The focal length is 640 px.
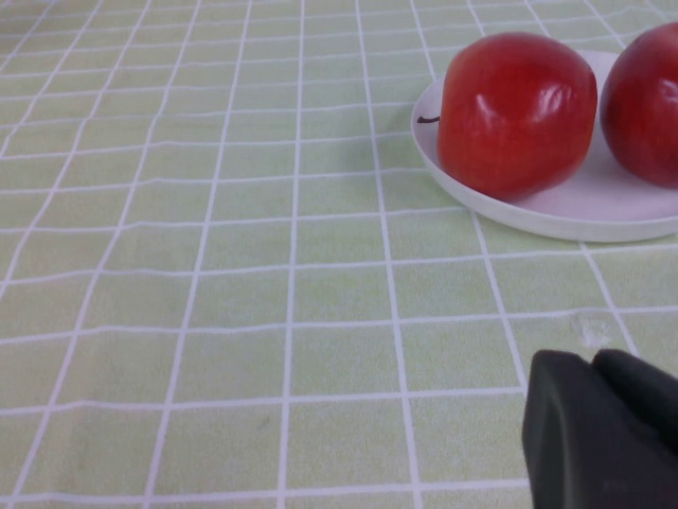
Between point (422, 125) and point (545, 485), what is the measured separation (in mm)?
305

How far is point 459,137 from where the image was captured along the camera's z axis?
0.308 metres

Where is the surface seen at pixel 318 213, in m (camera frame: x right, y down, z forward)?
(-0.009, -0.027, 0.351)

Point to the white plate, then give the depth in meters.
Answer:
(593, 212), 0.336 meters

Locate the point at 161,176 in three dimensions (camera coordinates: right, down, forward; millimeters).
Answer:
(-105, -52, 388)

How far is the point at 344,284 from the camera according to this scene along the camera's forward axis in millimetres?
310

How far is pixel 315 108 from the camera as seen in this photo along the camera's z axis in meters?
0.437

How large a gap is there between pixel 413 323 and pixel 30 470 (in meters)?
0.166

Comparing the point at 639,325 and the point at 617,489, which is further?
the point at 639,325

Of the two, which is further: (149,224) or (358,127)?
(358,127)

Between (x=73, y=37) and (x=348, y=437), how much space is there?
1.518ft

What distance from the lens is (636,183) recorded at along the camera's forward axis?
350 mm

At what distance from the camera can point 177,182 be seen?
0.382 m

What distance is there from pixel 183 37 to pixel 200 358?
0.350 m

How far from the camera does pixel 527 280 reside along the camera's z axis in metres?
0.303

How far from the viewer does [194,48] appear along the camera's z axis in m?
0.521

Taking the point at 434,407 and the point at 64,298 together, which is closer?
the point at 434,407

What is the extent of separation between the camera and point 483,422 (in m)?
0.249
